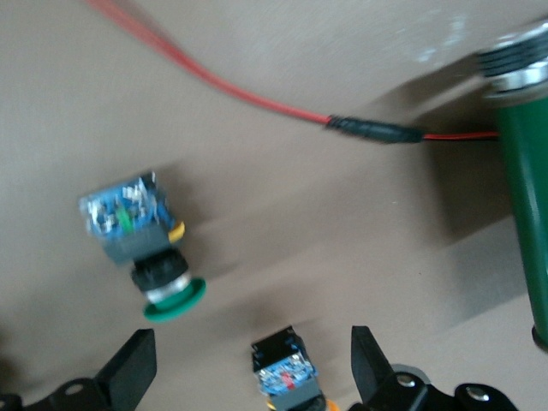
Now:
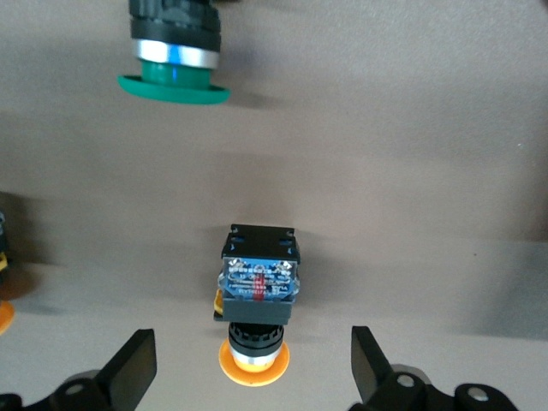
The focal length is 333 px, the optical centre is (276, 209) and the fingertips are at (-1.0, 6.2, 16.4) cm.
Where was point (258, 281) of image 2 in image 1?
[284, 377]
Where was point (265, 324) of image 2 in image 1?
[306, 400]
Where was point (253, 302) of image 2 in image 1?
[289, 391]
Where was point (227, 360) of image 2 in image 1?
out of view
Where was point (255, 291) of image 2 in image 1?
[286, 384]
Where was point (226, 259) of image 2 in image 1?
[257, 373]
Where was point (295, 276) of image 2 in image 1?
[305, 360]
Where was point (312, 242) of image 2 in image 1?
[307, 327]
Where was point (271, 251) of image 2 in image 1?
[281, 353]
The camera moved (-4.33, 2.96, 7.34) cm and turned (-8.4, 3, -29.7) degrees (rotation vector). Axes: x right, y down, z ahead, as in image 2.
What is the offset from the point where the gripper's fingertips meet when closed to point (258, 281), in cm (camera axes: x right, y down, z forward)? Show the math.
Match in image 1: (284, 377)
Lens distortion: small
Without the rotation = (284, 377) rotated by (8.4, -3, 29.7) degrees = (199, 301)
Shift in x = 199 - 258 = -59 px
Pixels from centre = 199 - 276 = -77 px
Depth = (focal length * move right - pixels from centre * move ahead) / shift = (333 * (-4.33) - (-77) * 7.34) / (-59) = (-1441.89 - (-565.18)) / (-59) = -876.71 / (-59) = 14.9 cm
Right of the camera = (x - centre x) * depth / focal length = (258 - 276) * 14.9 / 333 = -0.8 cm
Down from the camera = (y - centre y) * depth / focal length = (281 - 209) * 14.9 / 333 = 3.2 cm
From the fingertips = (right, down, depth) - fingertips = (-0.8, 3.2, 14.9) - (-1.0, 6.2, 16.4) = (0.2, -3.0, -1.5) cm
If I closed now, would that point be between the fingertips? no
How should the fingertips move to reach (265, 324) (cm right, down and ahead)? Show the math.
Match in image 1: (306, 400)
Lens distortion: small
Without the rotation = (306, 400) rotated by (8.4, -3, 29.7) degrees = (208, 329)
Shift in x = 208 - 265 = -57 px
Pixels from centre = 208 - 276 = -68 px
Depth = (focal length * move right - pixels from centre * move ahead) / shift = (333 * (-4.33) - (-68) * 7.34) / (-57) = (-1441.89 - (-499.12)) / (-57) = -942.77 / (-57) = 16.5 cm
Right of the camera = (x - centre x) * depth / focal length = (265 - 276) * 16.5 / 333 = -0.5 cm
Down from the camera = (y - centre y) * depth / focal length = (324 - 209) * 16.5 / 333 = 5.7 cm
From the fingertips = (right, down, depth) - fingertips = (-0.5, 5.7, 16.5) - (-1.0, 6.2, 16.4) = (0.5, -0.5, 0.1) cm
If I closed now, would that point be between the fingertips? yes
